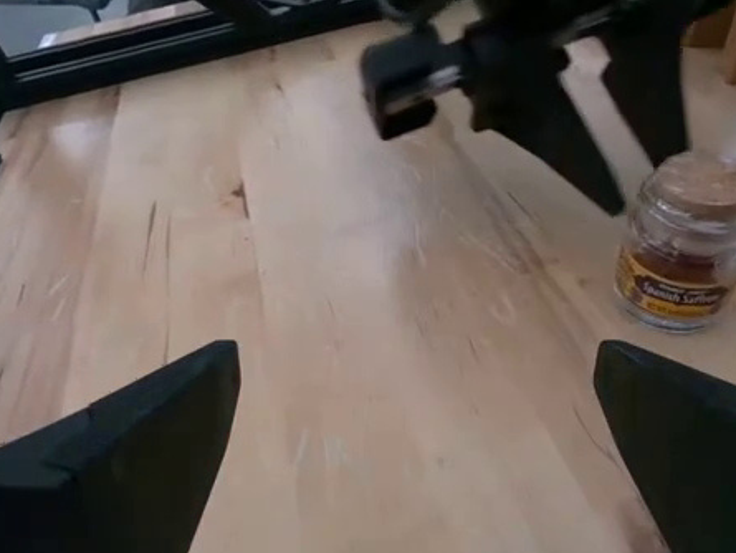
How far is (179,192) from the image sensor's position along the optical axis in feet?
1.050

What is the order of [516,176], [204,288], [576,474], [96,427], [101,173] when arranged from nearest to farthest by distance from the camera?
1. [96,427]
2. [576,474]
3. [204,288]
4. [516,176]
5. [101,173]

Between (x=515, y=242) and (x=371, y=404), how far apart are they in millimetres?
105

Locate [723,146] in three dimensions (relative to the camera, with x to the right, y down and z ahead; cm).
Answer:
(18.6, -6.8, 27.8)

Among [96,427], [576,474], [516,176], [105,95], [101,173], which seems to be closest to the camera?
[96,427]

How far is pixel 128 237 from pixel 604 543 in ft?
0.866

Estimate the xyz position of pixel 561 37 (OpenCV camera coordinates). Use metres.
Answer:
(0.082, -0.101, 0.226)

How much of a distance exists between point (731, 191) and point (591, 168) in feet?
0.181

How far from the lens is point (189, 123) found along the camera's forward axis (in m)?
0.381

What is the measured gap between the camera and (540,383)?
0.640 feet

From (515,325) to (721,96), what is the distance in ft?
0.711

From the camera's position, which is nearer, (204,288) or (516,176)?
(204,288)

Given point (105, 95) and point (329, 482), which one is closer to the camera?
point (329, 482)

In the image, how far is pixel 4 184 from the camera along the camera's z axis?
35.8cm

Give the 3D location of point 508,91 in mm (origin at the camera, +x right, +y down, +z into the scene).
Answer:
(58, -76, 222)

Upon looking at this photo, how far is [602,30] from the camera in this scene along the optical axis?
23.5 cm

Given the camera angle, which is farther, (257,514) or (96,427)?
(257,514)

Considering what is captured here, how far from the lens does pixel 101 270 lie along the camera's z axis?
0.912 ft

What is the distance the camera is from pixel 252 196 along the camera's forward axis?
30.6 cm

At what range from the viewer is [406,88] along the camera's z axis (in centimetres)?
21.8

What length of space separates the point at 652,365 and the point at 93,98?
47.3 cm

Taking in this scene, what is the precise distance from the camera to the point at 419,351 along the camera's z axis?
21.3 centimetres

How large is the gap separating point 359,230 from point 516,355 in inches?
4.11
